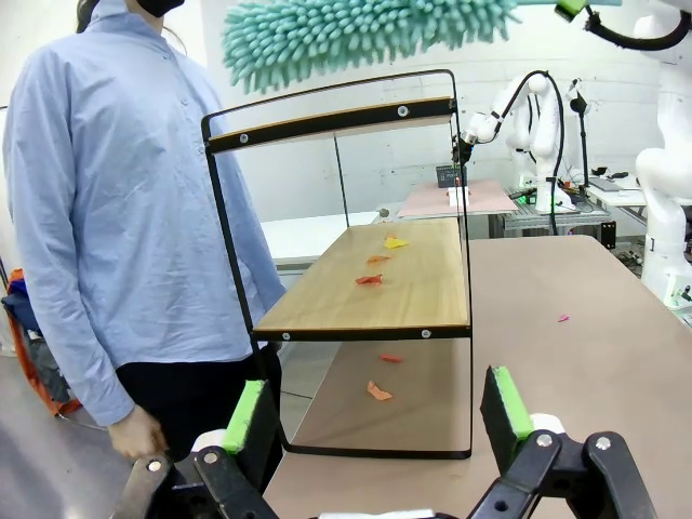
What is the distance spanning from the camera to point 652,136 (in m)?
2.665

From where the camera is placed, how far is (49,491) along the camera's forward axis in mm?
1206

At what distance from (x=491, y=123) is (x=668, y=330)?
1.496 metres

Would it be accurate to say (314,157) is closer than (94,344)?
No

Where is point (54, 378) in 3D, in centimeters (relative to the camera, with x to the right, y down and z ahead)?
(-151.8, 50.6, 152.6)

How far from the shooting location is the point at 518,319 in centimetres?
62.2

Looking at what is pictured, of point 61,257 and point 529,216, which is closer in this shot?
point 61,257

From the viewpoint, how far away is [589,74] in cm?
264.9

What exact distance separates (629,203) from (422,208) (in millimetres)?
1101

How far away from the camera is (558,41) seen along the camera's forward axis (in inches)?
102.99

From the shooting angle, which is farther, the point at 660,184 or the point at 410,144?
the point at 410,144

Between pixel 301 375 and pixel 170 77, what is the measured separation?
5.872ft

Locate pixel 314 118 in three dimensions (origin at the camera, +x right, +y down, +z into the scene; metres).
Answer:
(-0.030, -0.124, 0.282)

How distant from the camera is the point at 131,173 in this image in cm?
44.1

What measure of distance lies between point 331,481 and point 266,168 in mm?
2320

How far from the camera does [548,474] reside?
8.4cm

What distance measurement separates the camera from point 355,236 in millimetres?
635
